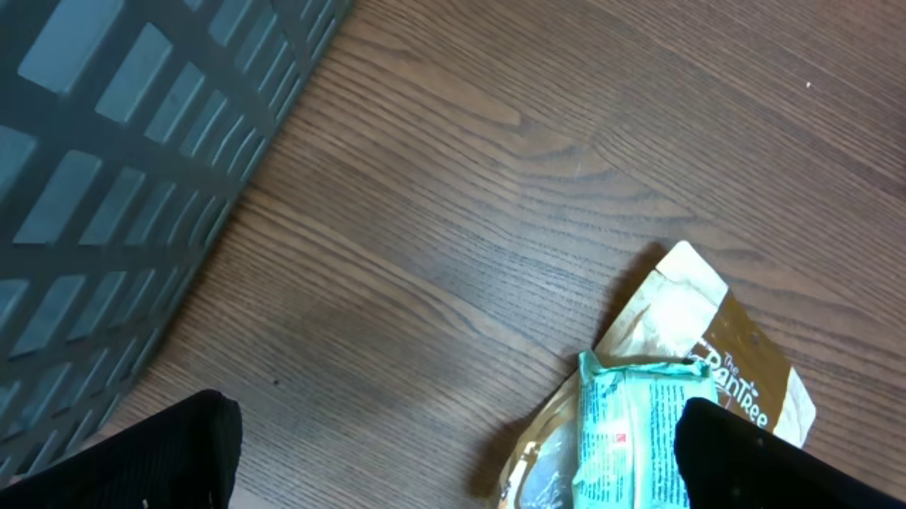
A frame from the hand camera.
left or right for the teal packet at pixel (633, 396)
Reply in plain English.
The answer is right.

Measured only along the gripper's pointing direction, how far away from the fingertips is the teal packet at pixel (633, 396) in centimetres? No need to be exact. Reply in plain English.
Roughly 12 cm.

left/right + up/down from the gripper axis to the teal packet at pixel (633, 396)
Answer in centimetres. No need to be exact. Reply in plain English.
You'd move 10 cm to the right and 11 cm down.

